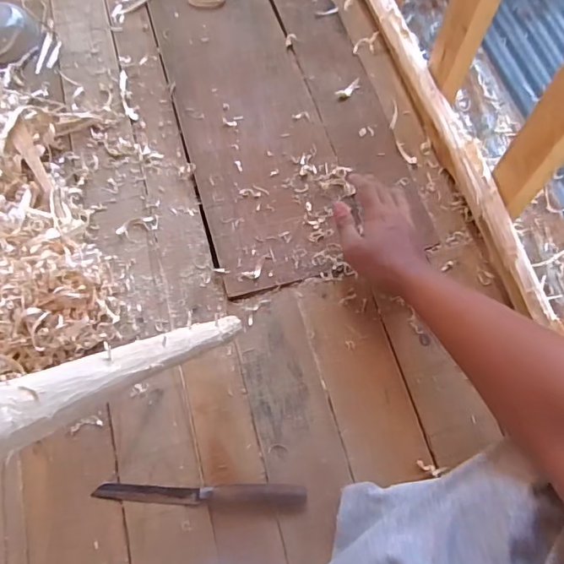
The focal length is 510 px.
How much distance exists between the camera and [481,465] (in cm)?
42.6

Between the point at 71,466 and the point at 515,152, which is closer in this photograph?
the point at 71,466

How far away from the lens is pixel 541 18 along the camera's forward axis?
142.6 cm

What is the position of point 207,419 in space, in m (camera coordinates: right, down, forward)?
(-0.081, 0.149, 0.555)

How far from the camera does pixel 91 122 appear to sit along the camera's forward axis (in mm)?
703

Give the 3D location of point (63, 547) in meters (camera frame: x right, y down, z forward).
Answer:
(-0.215, 0.262, 0.502)

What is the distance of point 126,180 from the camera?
0.674 m

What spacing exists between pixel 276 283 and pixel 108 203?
243 mm

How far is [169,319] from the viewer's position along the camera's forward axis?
0.592 m

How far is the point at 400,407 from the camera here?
0.567 m

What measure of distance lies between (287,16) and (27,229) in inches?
19.86

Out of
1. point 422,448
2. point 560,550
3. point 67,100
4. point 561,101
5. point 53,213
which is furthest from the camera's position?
point 67,100

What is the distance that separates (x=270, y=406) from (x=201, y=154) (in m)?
0.349

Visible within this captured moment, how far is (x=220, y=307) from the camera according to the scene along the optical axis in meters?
0.609

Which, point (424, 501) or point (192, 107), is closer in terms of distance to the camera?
point (424, 501)

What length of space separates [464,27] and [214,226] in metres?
0.391

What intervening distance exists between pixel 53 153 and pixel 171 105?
0.571 ft

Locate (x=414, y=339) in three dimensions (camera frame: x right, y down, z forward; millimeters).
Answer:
(155, 68, 597)

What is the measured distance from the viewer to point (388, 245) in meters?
0.552

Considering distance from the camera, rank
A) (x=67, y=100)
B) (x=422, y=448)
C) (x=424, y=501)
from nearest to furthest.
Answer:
(x=424, y=501) < (x=422, y=448) < (x=67, y=100)

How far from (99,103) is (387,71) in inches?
16.45

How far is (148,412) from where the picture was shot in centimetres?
55.4

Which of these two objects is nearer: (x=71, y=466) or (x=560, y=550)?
(x=560, y=550)
